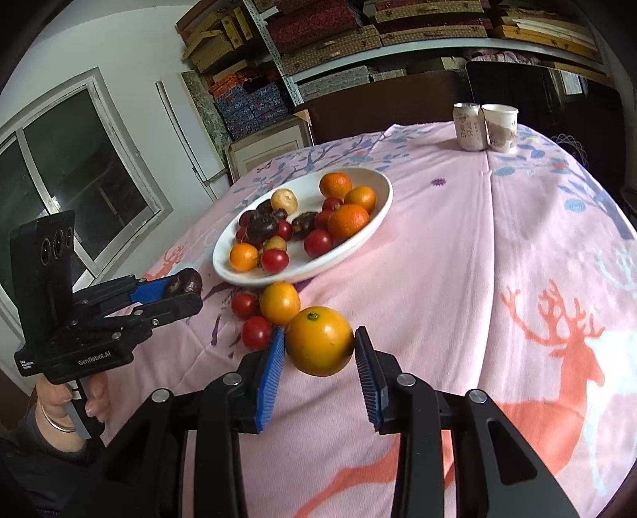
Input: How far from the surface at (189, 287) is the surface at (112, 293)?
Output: It's about 80 mm.
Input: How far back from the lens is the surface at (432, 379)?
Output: 141 mm.
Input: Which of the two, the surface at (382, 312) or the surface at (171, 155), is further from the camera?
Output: My answer is the surface at (171, 155).
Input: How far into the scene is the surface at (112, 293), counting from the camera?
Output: The depth is 157 mm.
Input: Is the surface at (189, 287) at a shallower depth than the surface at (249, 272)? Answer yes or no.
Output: yes
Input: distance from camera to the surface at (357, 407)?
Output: Looks like 146 mm.
